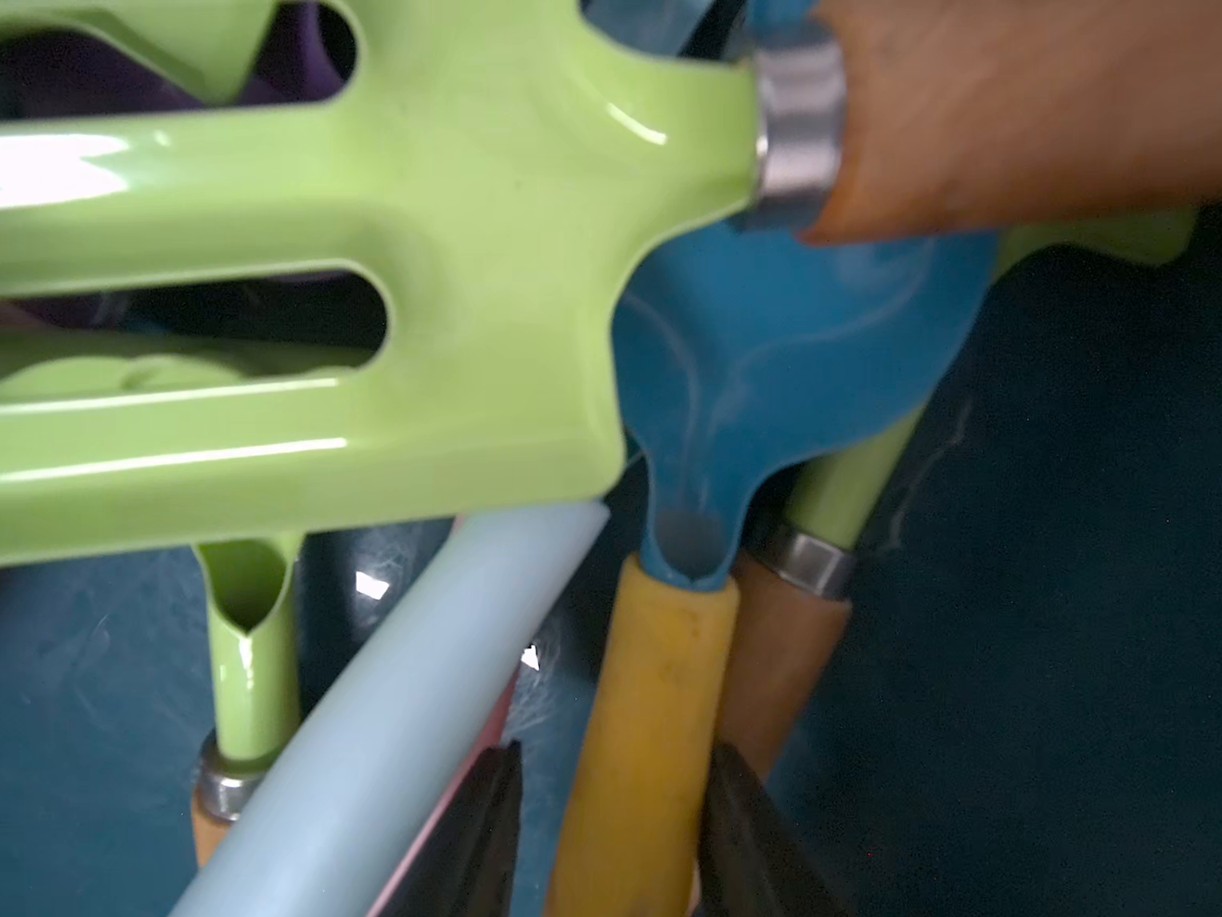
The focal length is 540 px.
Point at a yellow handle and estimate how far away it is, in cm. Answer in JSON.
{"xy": [661, 650], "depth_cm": 8.1}
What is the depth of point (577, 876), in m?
0.08
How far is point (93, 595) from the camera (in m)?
0.11
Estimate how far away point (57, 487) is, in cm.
5.5
